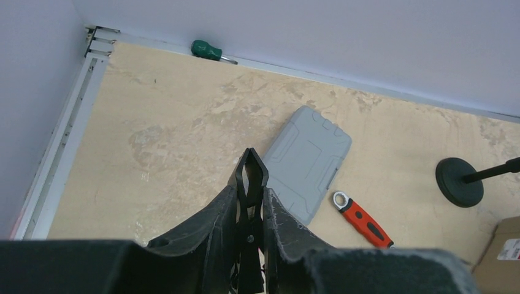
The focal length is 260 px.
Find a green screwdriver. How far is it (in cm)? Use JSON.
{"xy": [203, 50], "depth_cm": 51.8}
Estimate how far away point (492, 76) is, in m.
0.586
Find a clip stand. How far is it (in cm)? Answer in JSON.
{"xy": [459, 180], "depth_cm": 54.8}
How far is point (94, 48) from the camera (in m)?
0.491
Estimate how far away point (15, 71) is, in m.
0.349
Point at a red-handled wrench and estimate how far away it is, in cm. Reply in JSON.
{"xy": [356, 215], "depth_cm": 46.0}
